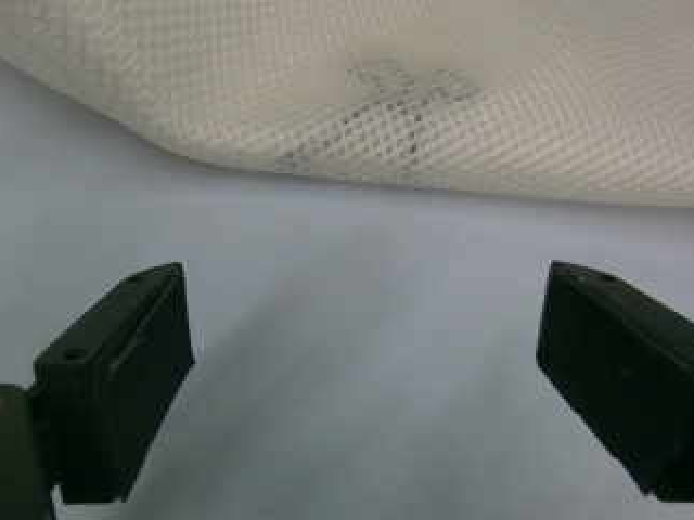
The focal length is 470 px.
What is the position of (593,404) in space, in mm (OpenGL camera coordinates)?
(45, -26, -88)

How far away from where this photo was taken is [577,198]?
177mm

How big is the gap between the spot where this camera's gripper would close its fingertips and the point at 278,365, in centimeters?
4.1

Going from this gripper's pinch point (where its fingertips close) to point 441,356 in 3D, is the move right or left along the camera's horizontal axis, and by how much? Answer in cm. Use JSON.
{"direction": "right", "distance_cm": 2.7}

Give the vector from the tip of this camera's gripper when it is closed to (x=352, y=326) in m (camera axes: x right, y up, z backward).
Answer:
(-0.001, -0.013, -0.034)

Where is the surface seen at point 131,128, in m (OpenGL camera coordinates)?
(-0.069, 0.042, -0.146)

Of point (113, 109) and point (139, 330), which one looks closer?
point (139, 330)

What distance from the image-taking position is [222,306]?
5.52 inches

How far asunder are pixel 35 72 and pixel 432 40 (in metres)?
0.142

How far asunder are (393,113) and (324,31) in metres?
0.052

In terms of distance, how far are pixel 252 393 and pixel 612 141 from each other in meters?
0.148

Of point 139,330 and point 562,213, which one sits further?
point 562,213

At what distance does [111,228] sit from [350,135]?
81mm

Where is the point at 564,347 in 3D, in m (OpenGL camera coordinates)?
(0.042, -0.017, -0.094)

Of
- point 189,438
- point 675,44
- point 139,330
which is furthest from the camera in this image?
point 675,44

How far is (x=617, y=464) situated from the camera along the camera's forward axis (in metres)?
0.153

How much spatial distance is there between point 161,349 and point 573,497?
13.3 centimetres

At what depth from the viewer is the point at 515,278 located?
0.168 meters

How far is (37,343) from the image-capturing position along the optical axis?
0.408 feet

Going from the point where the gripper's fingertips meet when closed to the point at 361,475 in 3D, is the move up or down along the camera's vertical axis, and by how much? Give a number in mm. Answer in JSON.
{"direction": "down", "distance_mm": 53}

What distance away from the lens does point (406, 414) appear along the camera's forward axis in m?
0.142

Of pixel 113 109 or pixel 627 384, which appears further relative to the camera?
pixel 113 109

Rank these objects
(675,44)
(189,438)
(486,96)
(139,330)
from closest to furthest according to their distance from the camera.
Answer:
(139,330), (189,438), (486,96), (675,44)

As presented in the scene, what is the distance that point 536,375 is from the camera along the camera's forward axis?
0.514ft

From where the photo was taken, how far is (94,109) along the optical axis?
144 millimetres

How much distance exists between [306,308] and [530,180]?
9.0cm

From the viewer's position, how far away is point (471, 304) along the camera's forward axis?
16.0cm
